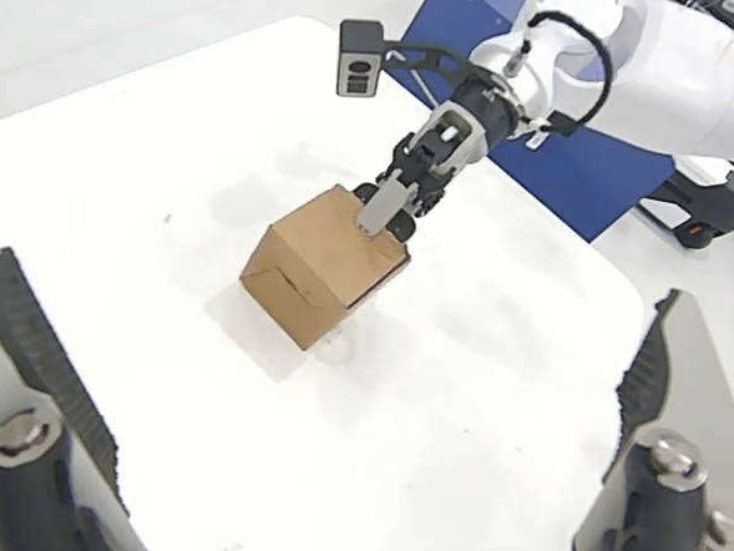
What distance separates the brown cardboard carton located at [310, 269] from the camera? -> Around 43.2cm.
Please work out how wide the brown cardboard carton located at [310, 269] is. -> It measures about 9.7cm.
